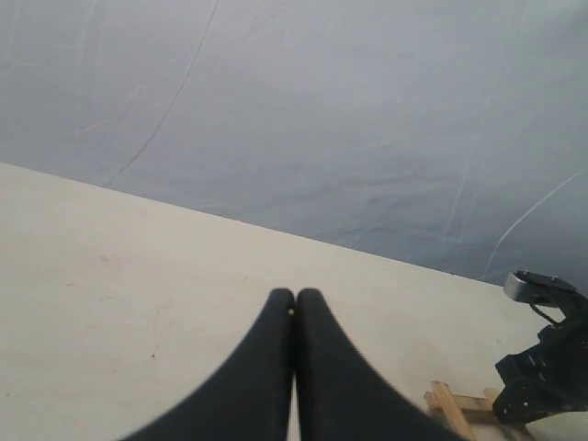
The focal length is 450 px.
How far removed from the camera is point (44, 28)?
67.3 cm

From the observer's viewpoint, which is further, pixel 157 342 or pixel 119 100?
pixel 119 100

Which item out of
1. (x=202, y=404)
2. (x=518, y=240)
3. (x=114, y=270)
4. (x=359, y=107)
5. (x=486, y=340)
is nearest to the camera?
(x=202, y=404)

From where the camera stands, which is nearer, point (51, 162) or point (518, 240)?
point (51, 162)

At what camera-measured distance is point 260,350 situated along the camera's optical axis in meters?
0.084

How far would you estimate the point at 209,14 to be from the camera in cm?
70.4

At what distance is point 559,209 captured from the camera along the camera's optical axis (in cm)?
97.2

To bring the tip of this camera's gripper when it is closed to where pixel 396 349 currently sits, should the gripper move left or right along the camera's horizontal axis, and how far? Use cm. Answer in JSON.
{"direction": "right", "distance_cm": 12.5}

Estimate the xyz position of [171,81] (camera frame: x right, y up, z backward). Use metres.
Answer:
(-0.195, 0.192, -0.732)

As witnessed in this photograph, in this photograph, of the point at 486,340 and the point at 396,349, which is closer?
the point at 396,349

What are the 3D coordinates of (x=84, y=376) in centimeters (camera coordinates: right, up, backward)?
(-16.4, -13.9, -36.0)

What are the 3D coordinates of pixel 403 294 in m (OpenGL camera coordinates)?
(0.173, -0.146, -0.703)

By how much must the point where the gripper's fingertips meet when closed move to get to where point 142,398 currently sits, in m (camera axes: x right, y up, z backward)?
(-0.120, -0.125, -0.241)

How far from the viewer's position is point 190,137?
77.4 cm

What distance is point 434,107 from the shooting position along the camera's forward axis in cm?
83.3

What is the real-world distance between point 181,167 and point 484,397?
56.9cm

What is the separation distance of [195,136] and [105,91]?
0.154m

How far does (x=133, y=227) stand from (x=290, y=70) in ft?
1.194

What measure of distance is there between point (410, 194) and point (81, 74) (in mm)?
619

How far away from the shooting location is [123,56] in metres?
0.706

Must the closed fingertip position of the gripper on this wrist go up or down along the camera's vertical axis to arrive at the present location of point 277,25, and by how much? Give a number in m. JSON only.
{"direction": "up", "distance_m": 0.312}

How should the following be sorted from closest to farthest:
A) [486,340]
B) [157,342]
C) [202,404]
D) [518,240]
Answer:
[202,404], [157,342], [486,340], [518,240]

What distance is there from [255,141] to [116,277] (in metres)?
0.381

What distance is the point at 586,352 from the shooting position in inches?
15.21

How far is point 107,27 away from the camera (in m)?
0.687

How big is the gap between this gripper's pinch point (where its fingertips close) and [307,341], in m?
0.030

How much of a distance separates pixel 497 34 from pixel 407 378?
613mm
